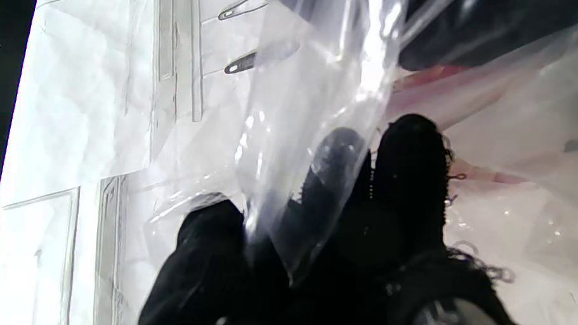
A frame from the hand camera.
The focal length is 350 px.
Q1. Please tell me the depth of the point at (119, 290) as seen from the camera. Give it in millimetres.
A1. 543 millimetres.

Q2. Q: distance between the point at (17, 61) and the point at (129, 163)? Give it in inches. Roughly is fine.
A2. 78 inches.

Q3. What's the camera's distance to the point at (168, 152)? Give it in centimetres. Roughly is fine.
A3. 60 centimetres.

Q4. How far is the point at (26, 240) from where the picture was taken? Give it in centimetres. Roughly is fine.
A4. 63 centimetres.

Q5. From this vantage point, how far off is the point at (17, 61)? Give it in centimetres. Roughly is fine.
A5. 207 centimetres.

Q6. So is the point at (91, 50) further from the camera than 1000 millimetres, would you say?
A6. No.

